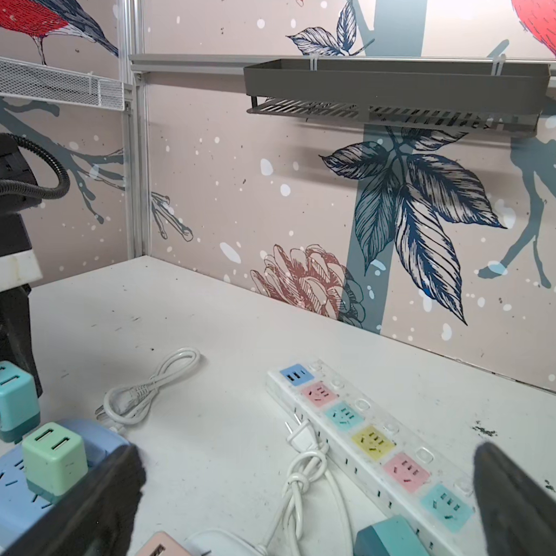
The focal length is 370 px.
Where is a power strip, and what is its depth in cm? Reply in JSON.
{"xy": [411, 482], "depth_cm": 33.7}
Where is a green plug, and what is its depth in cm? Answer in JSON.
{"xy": [51, 448], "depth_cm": 27.6}
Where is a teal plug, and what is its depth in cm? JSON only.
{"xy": [11, 383], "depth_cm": 27.7}
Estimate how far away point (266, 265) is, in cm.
79.1
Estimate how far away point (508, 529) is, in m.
0.08
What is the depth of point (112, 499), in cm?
8.1
